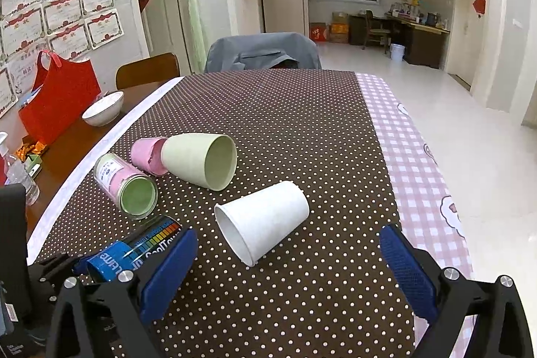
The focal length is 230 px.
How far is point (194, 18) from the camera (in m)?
1.81
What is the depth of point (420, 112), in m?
1.93
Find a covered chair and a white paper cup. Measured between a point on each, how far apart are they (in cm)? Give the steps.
Covered chair: at (263, 54), depth ≈ 89.6 cm
White paper cup: at (265, 220), depth ≈ 21.4 cm
Difference in the image plane ≈ 53.1 cm
Depth difference = 89.6 - 21.4 = 68.2 cm
Distance = √(difference in the image plane² + depth difference²) = √(53.1² + 68.2²) = 86.4 cm
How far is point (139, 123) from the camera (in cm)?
50.2
